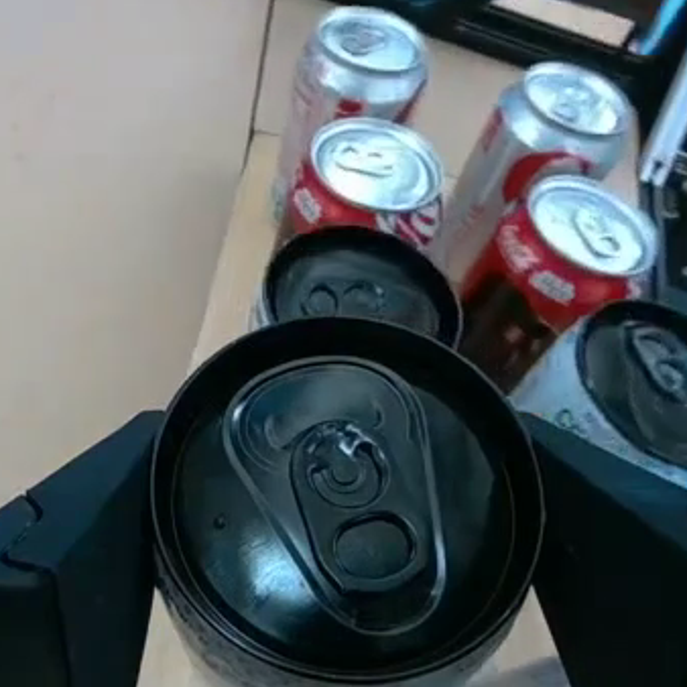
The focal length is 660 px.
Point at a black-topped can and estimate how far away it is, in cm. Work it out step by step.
Location: (348, 482)
Edges: (153, 500), (541, 504)
Span in pixels = √((541 - 153)² + (504 - 500)²) = 388 px
Real span ≈ 5.4 cm
Depth = focal length · real span / span in pixels = 660 · 5.4 / 388 = 9.2 cm
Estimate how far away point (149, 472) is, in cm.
8.9
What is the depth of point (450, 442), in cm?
9.3
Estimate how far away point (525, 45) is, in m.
0.672
